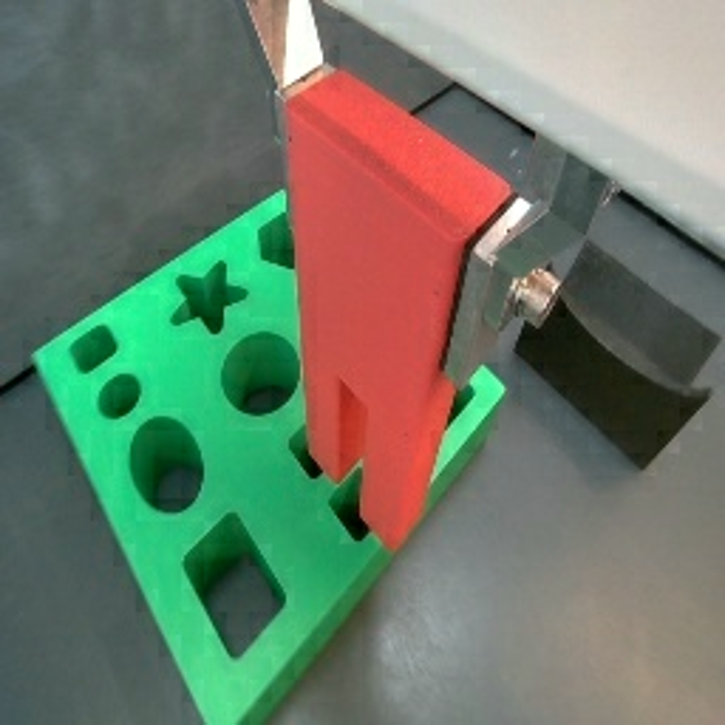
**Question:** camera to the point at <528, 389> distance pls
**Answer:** About 0.360 m

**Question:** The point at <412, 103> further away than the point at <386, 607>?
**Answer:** Yes

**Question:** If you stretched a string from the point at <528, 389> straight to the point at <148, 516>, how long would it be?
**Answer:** About 0.285 m

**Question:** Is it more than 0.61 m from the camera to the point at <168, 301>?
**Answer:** No

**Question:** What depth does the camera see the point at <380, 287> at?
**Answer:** About 0.131 m

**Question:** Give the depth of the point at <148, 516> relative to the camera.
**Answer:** About 0.247 m

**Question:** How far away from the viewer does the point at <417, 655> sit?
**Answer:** About 0.266 m

